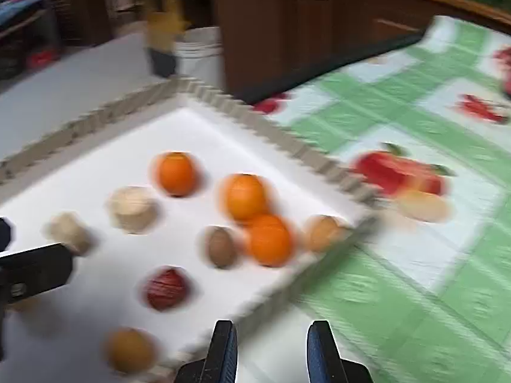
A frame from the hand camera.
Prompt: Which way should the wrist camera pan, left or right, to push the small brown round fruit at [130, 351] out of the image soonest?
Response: Right

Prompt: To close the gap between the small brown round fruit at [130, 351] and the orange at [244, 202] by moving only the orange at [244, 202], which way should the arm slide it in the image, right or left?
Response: Left

